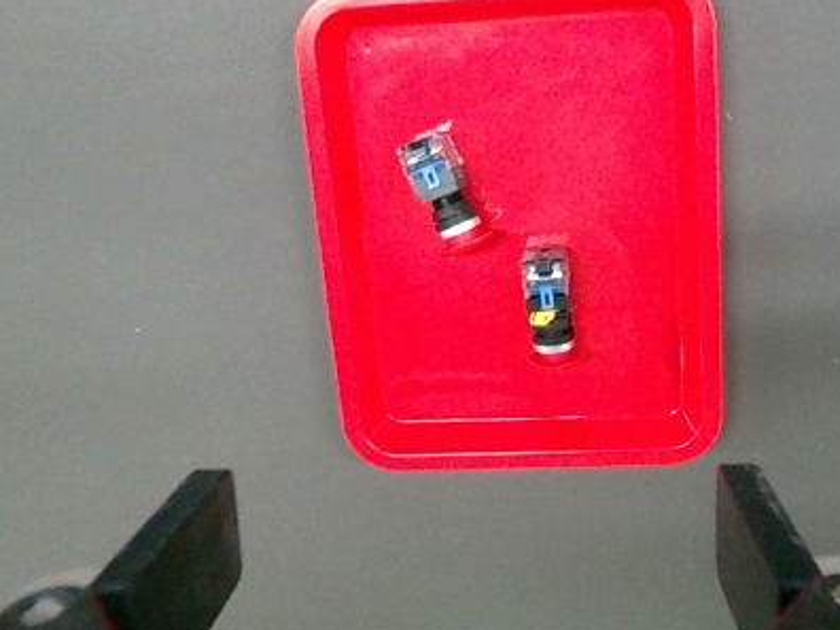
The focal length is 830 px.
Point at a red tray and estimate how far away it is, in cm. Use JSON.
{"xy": [575, 83], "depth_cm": 54.0}
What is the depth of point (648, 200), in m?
0.552
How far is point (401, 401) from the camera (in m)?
0.600
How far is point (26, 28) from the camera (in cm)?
56.0
